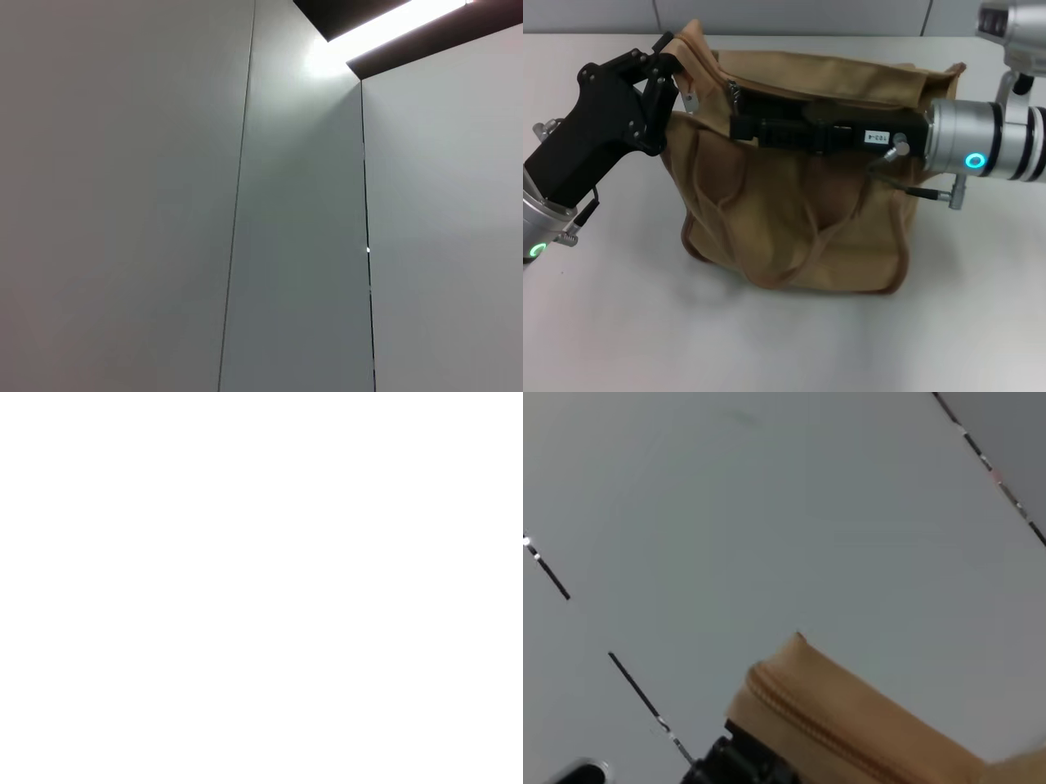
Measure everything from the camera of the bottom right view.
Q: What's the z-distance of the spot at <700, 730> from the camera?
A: Somewhere near 756 millimeters.
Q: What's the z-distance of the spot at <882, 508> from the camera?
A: Somewhere near 785 millimeters.
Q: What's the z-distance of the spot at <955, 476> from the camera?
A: Somewhere near 795 millimeters.
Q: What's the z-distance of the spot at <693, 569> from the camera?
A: Somewhere near 759 millimeters.
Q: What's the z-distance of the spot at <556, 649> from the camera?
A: Somewhere near 738 millimeters.
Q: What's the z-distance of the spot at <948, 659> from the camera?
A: Somewhere near 792 millimeters.
